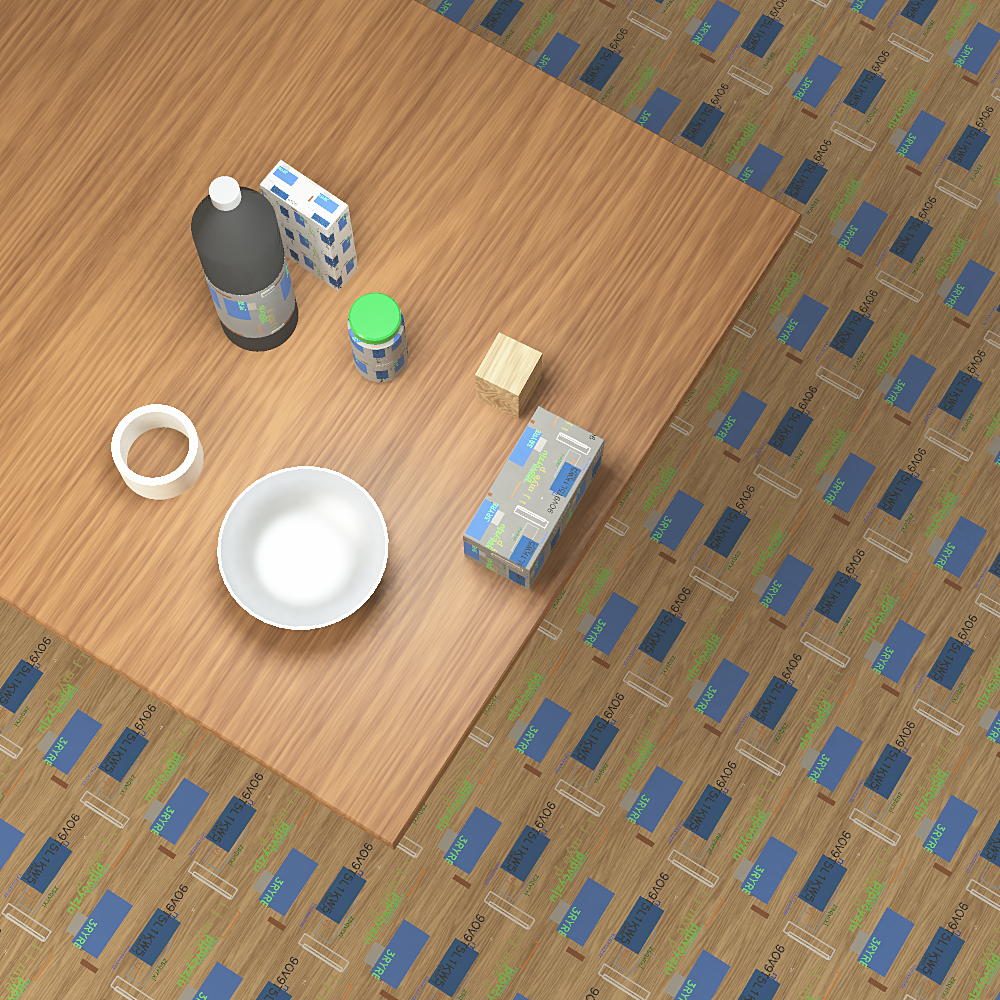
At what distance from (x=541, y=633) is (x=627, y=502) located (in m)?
0.229

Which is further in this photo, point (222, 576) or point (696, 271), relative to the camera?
point (696, 271)

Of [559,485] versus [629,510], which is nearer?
[559,485]

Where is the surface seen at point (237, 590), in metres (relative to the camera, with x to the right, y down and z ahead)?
(-0.278, 0.096, 2.275)

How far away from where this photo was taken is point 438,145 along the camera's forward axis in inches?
97.68

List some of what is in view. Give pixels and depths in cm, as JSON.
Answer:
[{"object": "box", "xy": [312, 225], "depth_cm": 228.8}]

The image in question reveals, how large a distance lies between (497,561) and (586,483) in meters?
0.135

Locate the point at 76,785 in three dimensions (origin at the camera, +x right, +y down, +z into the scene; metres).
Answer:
(-0.578, 0.390, 2.932)

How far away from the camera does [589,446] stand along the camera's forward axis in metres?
2.281

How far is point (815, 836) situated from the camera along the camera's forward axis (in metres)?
2.904

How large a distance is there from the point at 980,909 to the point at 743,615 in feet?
1.665

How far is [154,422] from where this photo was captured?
2.357m

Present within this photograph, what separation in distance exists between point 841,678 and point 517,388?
885 millimetres

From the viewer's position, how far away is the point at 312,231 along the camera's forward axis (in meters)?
2.305

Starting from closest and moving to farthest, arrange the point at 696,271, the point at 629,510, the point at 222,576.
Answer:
1. the point at 222,576
2. the point at 696,271
3. the point at 629,510

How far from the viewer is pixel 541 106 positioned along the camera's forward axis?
2.496m

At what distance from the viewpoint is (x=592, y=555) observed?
3.032 metres

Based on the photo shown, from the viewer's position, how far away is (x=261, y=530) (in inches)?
91.43
